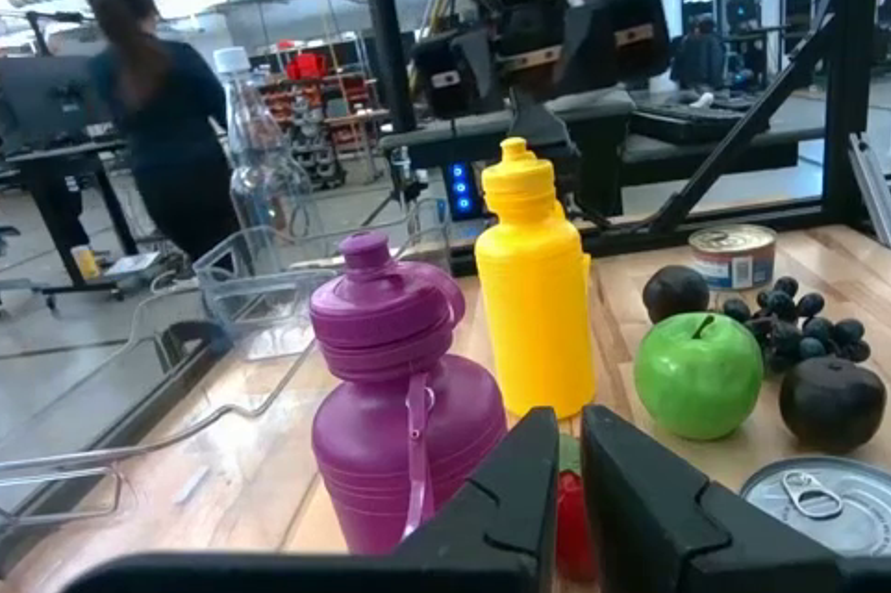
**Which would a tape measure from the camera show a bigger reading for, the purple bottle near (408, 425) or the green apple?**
the green apple

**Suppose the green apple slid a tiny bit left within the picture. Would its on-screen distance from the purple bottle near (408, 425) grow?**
no

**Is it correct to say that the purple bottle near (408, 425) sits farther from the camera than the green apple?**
no

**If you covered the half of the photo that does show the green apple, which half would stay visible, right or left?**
left

